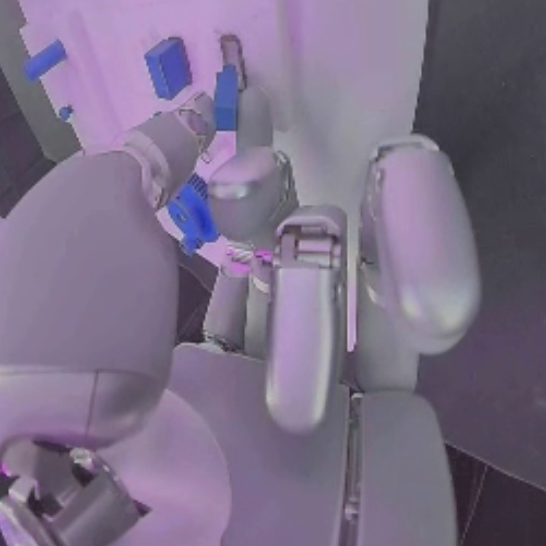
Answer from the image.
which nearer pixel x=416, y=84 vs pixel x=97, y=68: pixel x=416, y=84
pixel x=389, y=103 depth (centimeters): 10
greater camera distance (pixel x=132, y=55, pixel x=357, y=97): pixel x=132, y=55
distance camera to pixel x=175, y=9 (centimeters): 11
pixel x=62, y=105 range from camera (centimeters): 24
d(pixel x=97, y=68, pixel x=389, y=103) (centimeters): 22
